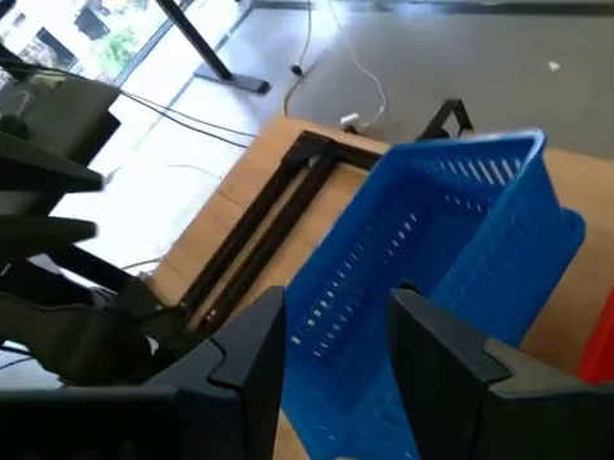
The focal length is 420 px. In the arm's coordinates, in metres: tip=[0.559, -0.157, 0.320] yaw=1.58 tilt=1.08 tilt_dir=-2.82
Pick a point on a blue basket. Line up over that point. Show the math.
Blue basket: at (454, 224)
Going straight down, the gripper lands at: (507, 456)
Error right in the picture ≈ 0.018 m (measured parallel to the ground, though from here the point appears left of the landing spot)
Error up in the picture ≈ 0.131 m
Picture right, in the arm's axes = (cos(yaw), sin(yaw)) = (cos(1.58), sin(1.58)) = (-0.009, 1.000)
Picture up, in the arm's axes = (-sin(yaw), cos(yaw)) = (-1.000, -0.009)
Move = error right × picture right + error up × picture up = 0.018 × (-0.009, 1.000) + 0.131 × (-1.000, -0.009) = (-0.131, 0.017) m
Target = tip + move = (0.559, -0.157) + (-0.131, 0.017) = (0.428, -0.140) m
Length of the move = √((-0.131)² + 0.017²) = 0.132 m
Lined up before the move (within 0.02 m)? 0.132 ≥ 0.02, so no
